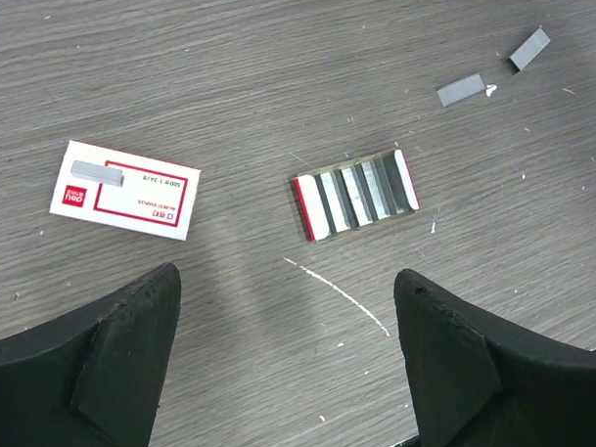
Give the depth of the spot at [418, 84] relative to the camera.
27.7 cm
farther from camera: the spot at [526, 271] or the spot at [444, 360]?
The spot at [526, 271]
What's farther from the viewpoint: the spot at [472, 56] or the spot at [89, 334]?
The spot at [472, 56]
Please report the distance between the lens and the spot at [35, 433].
6.5 cm
